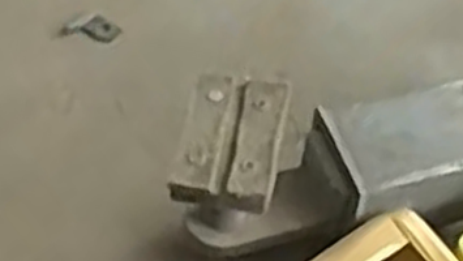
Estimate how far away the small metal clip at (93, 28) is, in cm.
109.3
